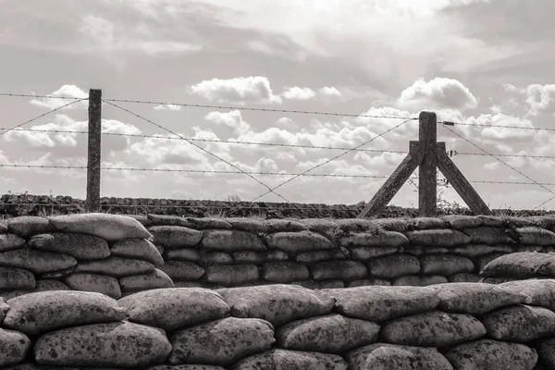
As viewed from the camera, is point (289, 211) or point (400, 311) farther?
point (289, 211)

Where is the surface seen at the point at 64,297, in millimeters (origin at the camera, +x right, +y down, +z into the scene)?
(-917, 483, 3201)

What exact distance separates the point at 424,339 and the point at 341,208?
6.13 m

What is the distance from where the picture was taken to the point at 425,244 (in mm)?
7457

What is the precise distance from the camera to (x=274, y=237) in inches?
266

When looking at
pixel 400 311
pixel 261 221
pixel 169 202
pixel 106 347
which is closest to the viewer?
pixel 106 347

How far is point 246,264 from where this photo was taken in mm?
6668

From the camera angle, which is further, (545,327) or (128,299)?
(545,327)

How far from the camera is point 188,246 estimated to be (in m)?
6.55

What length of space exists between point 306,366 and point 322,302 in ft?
1.28

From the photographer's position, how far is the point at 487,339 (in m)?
4.01

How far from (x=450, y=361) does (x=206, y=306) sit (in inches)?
52.2

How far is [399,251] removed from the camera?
7.32 meters

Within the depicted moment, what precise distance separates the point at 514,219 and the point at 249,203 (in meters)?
3.06

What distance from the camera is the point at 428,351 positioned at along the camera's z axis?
3693mm

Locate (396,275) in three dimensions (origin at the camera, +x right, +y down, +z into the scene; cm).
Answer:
(115, 87, 719)

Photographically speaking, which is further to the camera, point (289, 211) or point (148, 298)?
point (289, 211)

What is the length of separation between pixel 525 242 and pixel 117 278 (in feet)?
14.8

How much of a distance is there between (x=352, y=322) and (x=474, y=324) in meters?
0.75

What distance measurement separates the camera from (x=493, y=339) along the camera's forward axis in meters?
4.02

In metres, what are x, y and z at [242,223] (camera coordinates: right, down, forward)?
(-0.31, 0.35, 6.74)

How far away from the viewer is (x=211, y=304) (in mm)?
3389

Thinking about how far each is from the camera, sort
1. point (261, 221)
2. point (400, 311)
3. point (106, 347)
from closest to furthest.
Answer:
point (106, 347), point (400, 311), point (261, 221)
